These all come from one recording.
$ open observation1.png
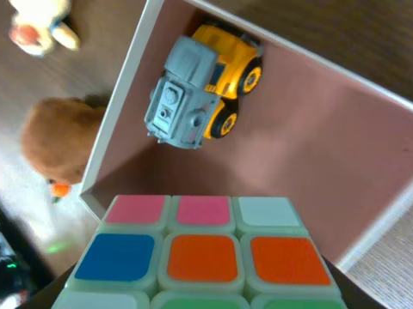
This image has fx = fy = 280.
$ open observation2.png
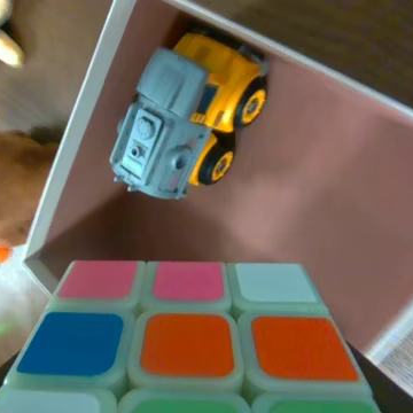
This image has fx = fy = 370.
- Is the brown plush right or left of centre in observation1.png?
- Left.
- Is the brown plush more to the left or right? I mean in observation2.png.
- Left.
